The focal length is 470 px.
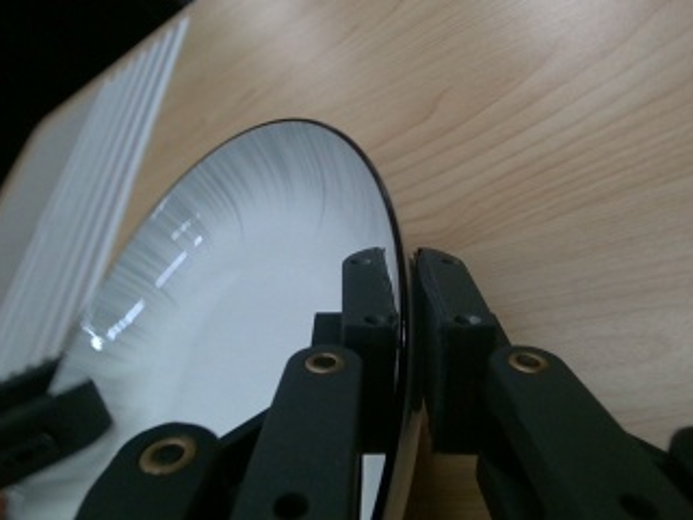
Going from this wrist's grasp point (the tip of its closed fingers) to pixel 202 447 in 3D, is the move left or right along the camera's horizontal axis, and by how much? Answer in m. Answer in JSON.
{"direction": "left", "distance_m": 0.029}

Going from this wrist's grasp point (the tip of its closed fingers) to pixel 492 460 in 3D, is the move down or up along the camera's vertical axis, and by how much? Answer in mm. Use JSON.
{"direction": "down", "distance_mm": 25}

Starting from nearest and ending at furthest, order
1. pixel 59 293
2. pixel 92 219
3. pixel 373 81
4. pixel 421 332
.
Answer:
pixel 421 332, pixel 373 81, pixel 59 293, pixel 92 219

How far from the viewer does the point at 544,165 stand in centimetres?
16.5

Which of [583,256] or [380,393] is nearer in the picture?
[380,393]

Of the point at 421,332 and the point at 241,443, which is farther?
the point at 421,332

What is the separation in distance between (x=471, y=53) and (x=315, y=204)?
0.366 ft

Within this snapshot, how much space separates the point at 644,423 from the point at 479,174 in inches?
3.98

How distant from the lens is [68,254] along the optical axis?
38.4 cm

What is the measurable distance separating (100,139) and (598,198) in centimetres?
47.9

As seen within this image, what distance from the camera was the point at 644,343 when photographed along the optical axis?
0.399 feet

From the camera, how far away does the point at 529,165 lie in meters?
0.17

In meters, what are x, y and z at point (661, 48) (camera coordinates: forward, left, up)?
(0.158, -0.109, 0.073)

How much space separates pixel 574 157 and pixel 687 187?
3.6 centimetres

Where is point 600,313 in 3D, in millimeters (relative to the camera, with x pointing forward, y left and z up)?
(132, -73, -15)

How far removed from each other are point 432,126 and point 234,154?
0.09m

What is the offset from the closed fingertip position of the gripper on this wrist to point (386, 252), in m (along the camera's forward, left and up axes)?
(0.001, 0.003, 0.008)

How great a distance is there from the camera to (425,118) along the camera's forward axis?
21.2cm

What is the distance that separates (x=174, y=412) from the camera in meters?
0.19

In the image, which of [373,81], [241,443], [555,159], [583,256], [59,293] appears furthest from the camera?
[59,293]

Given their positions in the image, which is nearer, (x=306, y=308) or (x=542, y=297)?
(x=542, y=297)

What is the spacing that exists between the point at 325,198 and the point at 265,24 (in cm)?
27.0

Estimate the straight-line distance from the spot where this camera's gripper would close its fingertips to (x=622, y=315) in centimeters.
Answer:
6.7

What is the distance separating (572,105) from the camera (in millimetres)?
169

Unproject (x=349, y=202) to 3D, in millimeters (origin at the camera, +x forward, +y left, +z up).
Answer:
(154, -1, 19)

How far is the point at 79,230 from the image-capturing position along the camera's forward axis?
39.5 cm

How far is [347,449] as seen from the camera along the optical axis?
0.179 feet
